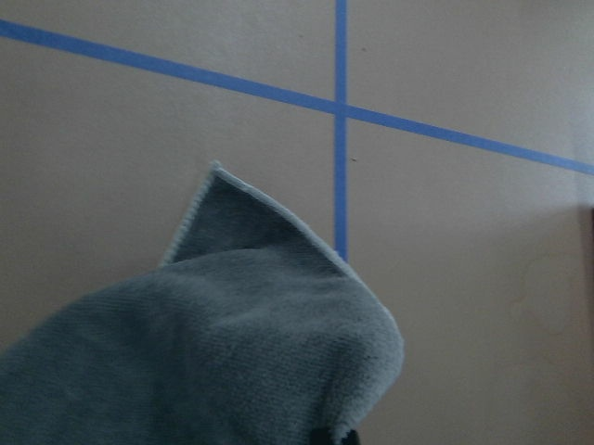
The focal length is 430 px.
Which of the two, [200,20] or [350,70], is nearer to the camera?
[200,20]

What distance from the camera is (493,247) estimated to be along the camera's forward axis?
35.4 centimetres

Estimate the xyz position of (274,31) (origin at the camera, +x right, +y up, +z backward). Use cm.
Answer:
(-1.7, 13.8, -31.2)

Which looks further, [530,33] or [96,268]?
[530,33]

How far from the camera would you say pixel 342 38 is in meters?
0.336

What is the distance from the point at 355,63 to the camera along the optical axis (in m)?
0.335

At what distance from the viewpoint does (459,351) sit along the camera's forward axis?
0.321 metres

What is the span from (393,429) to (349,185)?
169 mm

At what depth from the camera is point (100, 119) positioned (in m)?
0.253

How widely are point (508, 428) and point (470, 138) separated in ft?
0.765

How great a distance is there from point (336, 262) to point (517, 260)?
184mm

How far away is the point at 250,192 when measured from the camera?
278 mm

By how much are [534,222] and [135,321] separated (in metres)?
0.337

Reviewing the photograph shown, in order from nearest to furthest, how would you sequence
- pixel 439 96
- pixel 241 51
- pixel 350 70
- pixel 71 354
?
pixel 71 354 → pixel 241 51 → pixel 350 70 → pixel 439 96

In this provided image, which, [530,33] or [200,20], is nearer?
[200,20]

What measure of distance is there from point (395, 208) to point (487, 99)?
15.3 cm

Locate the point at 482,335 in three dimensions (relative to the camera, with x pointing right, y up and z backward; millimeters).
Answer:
(142, -88, -332)

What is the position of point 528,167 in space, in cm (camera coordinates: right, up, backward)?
(21.0, 4.9, -39.1)

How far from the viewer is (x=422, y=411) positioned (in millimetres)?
298

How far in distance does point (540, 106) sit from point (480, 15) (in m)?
0.105

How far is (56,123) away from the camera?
243 millimetres

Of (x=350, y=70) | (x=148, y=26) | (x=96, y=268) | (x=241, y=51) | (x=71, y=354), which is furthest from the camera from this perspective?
(x=350, y=70)

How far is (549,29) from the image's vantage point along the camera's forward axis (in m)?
0.447
